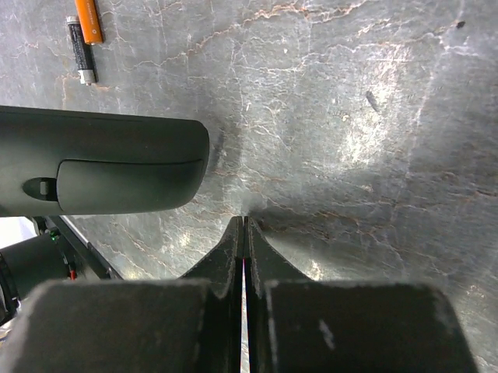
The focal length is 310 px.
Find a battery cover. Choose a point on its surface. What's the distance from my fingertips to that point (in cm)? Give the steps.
Where the fingertips would meet: at (243, 224), depth: about 14.9 cm
Battery cover: at (117, 185), depth: about 11.8 cm
Forward = object depth - fingertip depth = 11.8 - 14.9 = -3.1 cm
Right of the fingertips: about -4.9 cm
Down from the fingertips: about -1.9 cm
Total distance = sqrt(forward^2 + right^2 + down^2) = sqrt((-3.1)^2 + (-4.9)^2 + (-1.9)^2) = 6.1 cm
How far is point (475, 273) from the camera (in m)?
0.093
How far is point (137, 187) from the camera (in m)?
0.122
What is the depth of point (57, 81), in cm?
26.0
